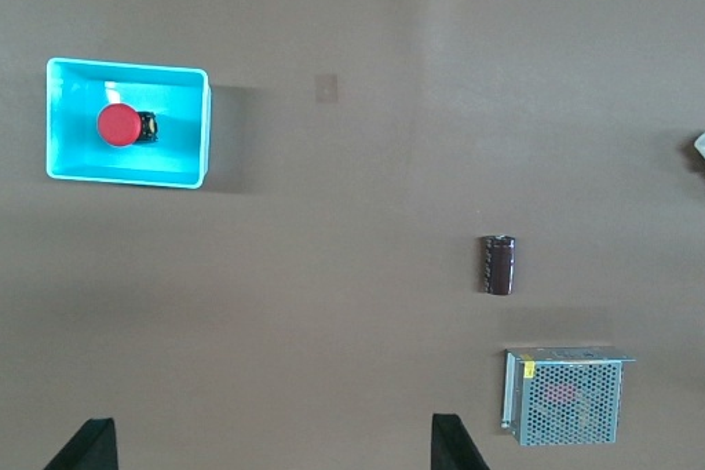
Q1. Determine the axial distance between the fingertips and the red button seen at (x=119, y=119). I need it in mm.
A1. 324 mm.

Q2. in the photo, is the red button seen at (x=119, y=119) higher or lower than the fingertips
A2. Higher.

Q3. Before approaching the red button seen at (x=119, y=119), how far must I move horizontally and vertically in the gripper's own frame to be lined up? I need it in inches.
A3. Left: 6.4 in / up: 5.2 in.

